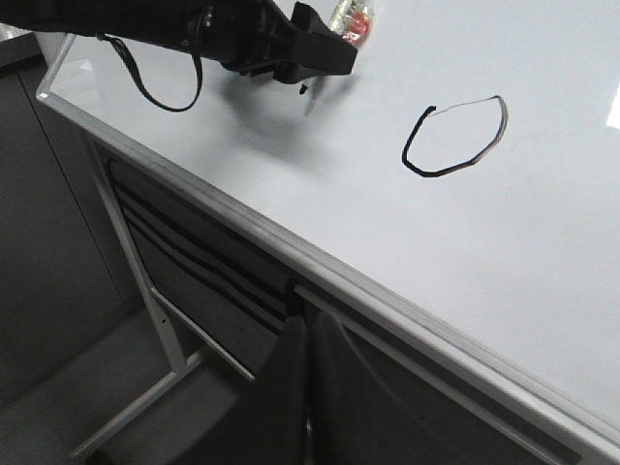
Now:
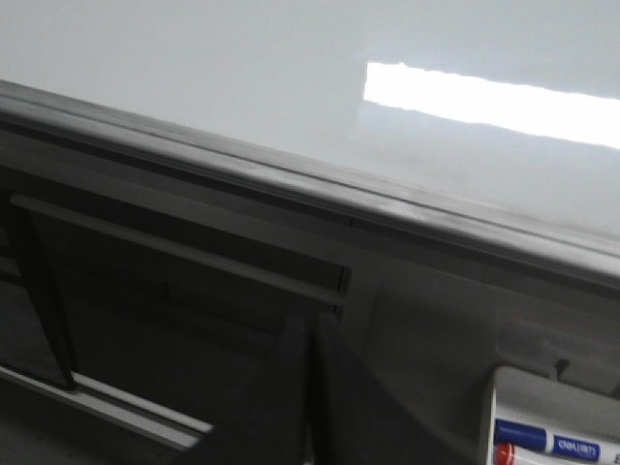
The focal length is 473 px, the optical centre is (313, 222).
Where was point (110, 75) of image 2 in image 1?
[398, 267]
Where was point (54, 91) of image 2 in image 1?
[355, 270]
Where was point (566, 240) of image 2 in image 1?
out of view
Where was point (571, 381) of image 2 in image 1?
out of view
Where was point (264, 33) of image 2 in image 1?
[536, 263]
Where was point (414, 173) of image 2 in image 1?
out of view
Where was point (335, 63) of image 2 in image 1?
[603, 309]
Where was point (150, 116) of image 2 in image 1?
[426, 312]
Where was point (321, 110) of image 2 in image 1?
[582, 351]
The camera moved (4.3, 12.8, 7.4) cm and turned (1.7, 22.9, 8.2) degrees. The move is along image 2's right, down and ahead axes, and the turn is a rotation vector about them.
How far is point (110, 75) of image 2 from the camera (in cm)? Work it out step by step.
In image 1: (398, 267)
Lens distortion: small
Without the rotation = (398, 267) rotated by (-1.7, -22.9, -8.2) degrees = (214, 283)
Shift in y = 283 - 75 = 208 px
Pixels from centre = 283 - 222 = 61 px
Depth = (focal length * move down - pixels from centre * move ahead) / shift = (473 * 12.8 - 61 * 7.4) / 208 = (6054.4 - 451.4) / 208 = 5603 / 208 = 26.9 cm
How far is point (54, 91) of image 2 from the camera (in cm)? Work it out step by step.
In image 1: (355, 270)
Lens distortion: small
Without the rotation = (355, 270) rotated by (-1.7, -22.9, -8.2) degrees = (169, 294)
Shift in y = 294 - 91 = 203 px
Pixels from centre = 294 - 222 = 72 px
Depth = (focal length * move down - pixels from centre * move ahead) / shift = (473 * 12.8 - 72 * 7.4) / 203 = (6054.4 - 532.8) / 203 = 5521.6 / 203 = 27.2 cm
